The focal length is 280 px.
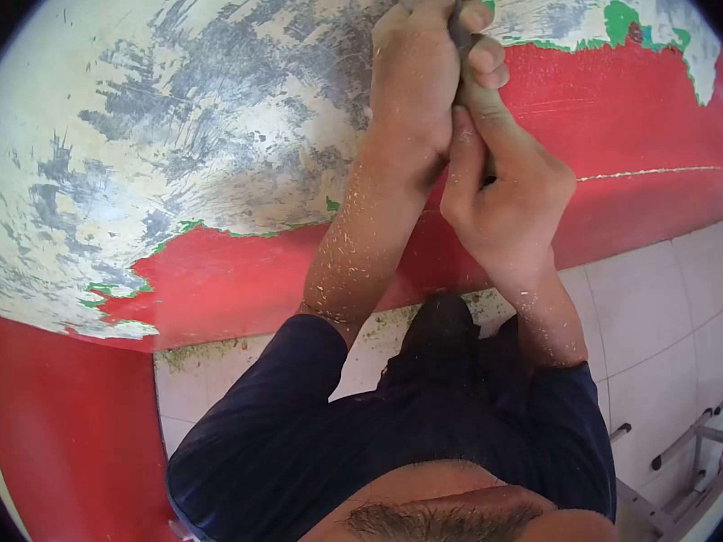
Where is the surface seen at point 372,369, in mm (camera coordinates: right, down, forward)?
(41, 365, 981)

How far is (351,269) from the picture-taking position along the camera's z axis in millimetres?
242

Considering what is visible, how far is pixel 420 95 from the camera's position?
0.11 meters

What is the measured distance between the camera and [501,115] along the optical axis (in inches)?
4.36

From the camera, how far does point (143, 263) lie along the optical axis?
15.66 inches

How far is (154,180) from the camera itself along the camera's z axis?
23.3 centimetres

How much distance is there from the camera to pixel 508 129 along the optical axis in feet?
0.36

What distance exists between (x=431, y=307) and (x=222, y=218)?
67.3 cm

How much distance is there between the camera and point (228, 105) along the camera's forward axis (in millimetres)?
182

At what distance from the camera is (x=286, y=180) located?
295 millimetres

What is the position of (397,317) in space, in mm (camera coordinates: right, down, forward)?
(132, 171, 1004)

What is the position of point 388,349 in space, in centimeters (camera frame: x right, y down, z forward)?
(9.9, 28.5, 98.2)

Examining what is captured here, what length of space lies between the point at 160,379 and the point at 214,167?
6.023ft

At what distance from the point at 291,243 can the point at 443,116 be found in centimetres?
35.3

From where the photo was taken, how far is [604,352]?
68.4cm

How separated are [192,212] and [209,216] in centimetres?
2.5

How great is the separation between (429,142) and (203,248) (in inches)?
15.22
